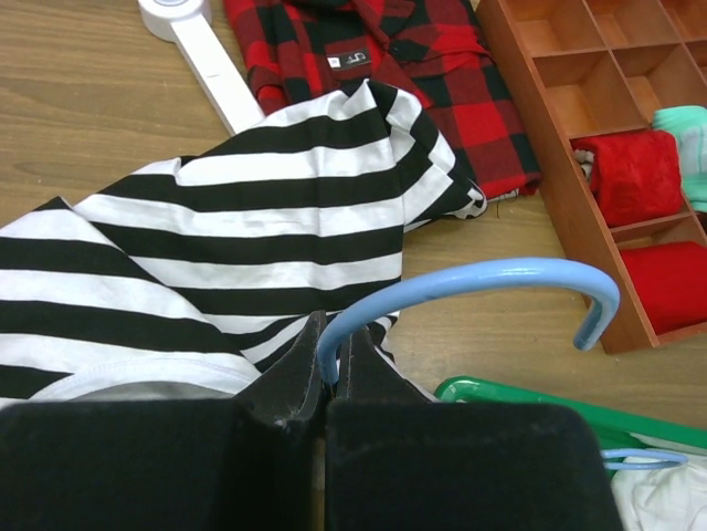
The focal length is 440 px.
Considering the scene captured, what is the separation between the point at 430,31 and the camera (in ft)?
1.267

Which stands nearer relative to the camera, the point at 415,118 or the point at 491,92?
the point at 415,118

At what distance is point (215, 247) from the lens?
28.5cm

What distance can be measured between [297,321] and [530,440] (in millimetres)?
272

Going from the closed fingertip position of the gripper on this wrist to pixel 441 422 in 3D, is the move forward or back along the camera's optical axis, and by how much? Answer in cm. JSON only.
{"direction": "back", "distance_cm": 11.6}

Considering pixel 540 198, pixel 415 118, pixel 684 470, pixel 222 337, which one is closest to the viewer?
pixel 222 337

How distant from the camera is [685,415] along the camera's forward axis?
13.62 inches

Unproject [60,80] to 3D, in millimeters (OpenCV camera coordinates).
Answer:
(-246, -155, 355)

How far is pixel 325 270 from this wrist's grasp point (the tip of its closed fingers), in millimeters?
147

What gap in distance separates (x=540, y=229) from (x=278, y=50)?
0.271m

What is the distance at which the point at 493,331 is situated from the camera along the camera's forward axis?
0.344m

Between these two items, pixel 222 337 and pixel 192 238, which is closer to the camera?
pixel 222 337

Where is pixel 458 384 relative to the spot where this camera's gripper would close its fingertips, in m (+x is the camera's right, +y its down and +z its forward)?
(0.069, 0.051, 0.115)

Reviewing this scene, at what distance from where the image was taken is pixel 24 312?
245 mm

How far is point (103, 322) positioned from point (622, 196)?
1.217 feet

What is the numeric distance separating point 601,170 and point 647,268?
84mm

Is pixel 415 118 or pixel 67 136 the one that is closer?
pixel 415 118

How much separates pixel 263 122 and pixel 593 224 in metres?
0.260

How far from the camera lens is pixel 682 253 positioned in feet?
1.110

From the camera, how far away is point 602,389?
342 mm

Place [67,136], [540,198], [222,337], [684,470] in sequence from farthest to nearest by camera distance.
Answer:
[540,198]
[67,136]
[684,470]
[222,337]

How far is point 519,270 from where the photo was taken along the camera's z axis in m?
0.084

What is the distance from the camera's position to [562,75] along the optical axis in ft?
1.347

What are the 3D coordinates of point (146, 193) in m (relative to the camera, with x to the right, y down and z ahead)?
(-0.136, -0.048, 0.279)

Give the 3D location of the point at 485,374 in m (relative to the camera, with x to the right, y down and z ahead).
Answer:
(0.099, 0.082, 0.332)

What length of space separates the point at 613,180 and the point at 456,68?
0.534ft

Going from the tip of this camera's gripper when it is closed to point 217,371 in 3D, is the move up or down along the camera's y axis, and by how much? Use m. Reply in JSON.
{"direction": "down", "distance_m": 0.033}
